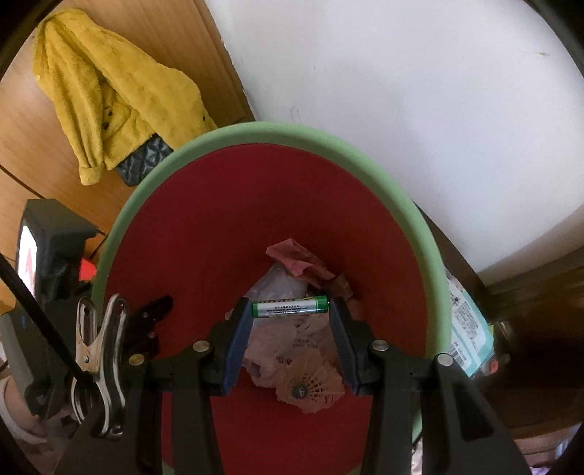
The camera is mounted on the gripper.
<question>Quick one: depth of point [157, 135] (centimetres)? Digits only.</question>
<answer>54.2</answer>
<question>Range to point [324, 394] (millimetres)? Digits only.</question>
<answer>181</answer>
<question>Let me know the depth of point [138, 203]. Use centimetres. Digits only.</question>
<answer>14.6</answer>
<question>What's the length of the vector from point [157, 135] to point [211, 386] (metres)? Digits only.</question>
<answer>0.727</answer>
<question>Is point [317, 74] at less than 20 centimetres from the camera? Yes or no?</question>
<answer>no</answer>
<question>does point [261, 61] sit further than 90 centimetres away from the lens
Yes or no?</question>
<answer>no</answer>
